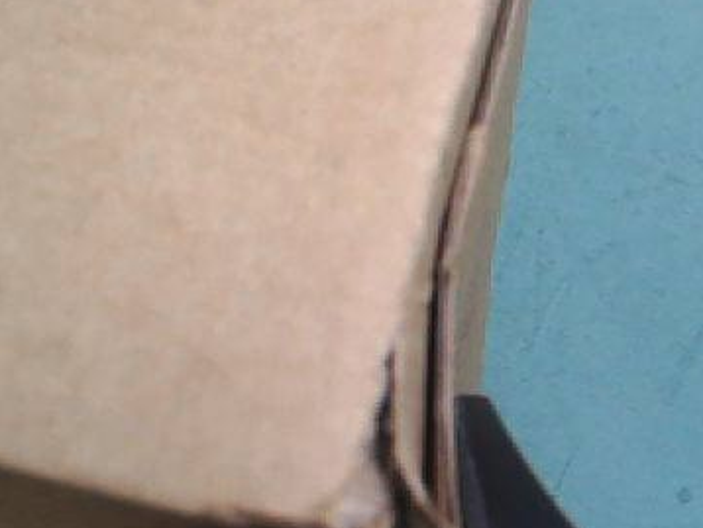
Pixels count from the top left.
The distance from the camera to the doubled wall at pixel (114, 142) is 3.9 in.
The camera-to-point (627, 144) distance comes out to 12.3 in.
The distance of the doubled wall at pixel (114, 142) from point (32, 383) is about 1.0 in.
